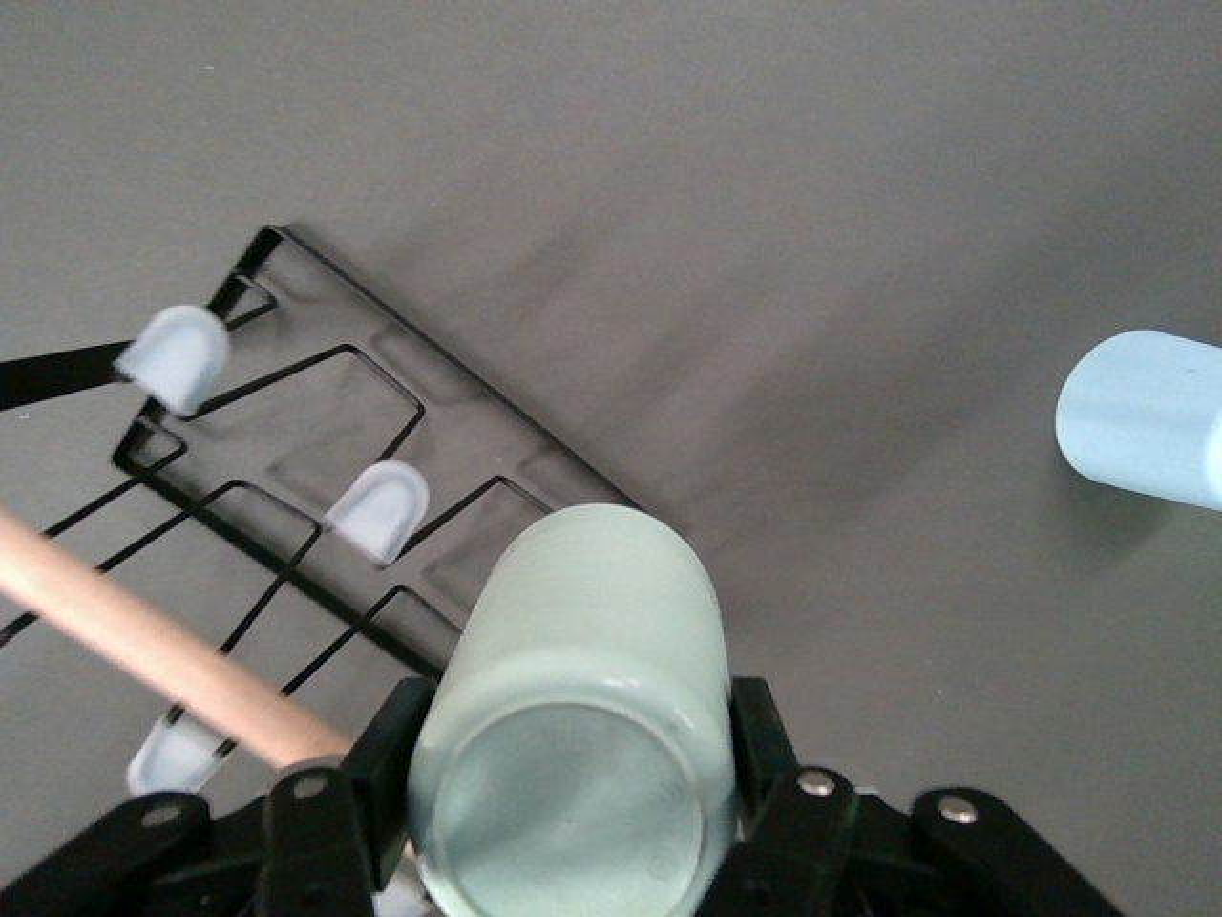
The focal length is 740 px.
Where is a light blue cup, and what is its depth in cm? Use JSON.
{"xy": [1146, 417], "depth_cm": 30.5}
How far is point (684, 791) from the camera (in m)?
0.123
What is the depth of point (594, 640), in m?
0.132
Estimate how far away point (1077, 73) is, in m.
0.317
